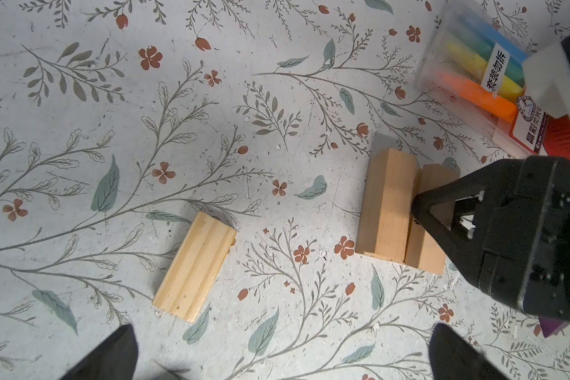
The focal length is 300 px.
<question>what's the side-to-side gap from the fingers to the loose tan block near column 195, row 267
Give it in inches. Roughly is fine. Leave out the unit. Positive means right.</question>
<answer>-2</answer>
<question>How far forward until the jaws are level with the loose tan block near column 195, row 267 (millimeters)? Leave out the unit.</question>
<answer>84</answer>
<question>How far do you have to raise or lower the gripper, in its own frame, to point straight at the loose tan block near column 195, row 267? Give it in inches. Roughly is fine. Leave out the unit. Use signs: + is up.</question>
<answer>-2</answer>
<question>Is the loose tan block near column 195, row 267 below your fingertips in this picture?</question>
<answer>no</answer>
